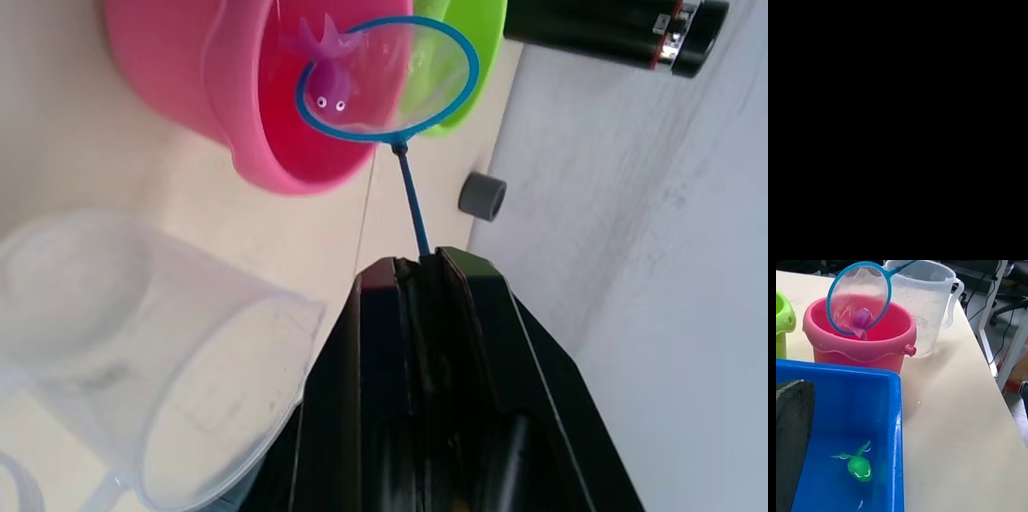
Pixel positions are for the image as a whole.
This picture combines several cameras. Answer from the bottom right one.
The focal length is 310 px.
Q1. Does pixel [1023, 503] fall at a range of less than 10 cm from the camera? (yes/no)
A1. no

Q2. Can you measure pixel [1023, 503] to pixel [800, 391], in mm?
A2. about 250 mm

